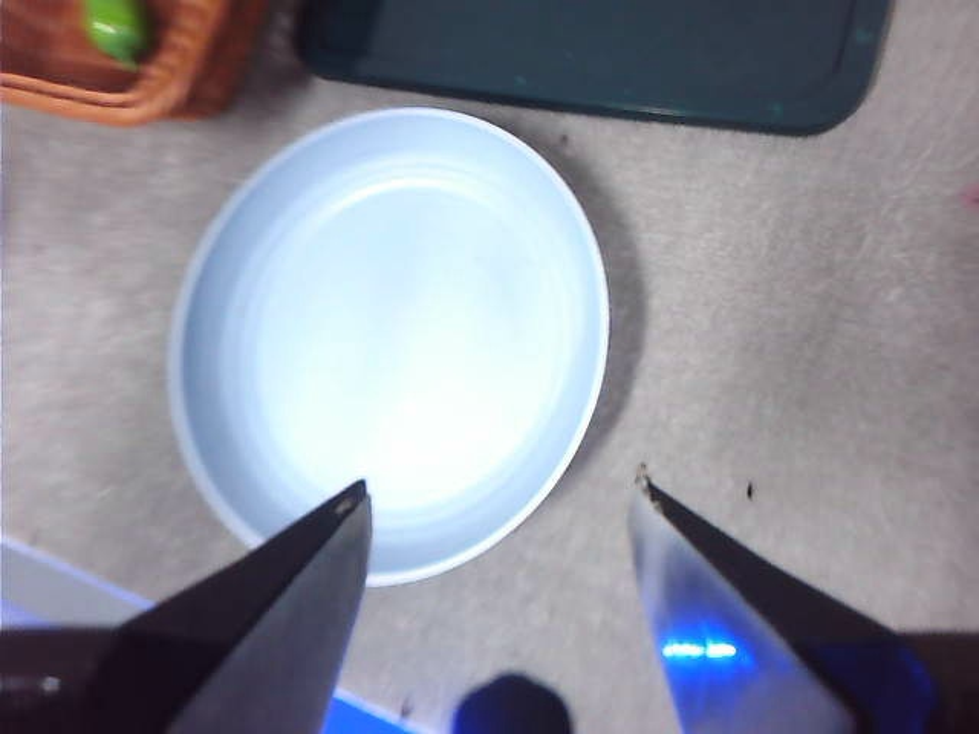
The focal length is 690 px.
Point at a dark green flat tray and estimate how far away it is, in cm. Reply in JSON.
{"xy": [597, 63], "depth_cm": 29.9}
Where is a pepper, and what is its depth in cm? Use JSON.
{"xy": [115, 25], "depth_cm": 34.8}
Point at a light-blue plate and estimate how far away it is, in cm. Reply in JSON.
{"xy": [390, 328], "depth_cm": 31.3}
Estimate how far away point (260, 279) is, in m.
0.340
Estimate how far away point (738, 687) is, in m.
0.089
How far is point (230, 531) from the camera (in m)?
0.322
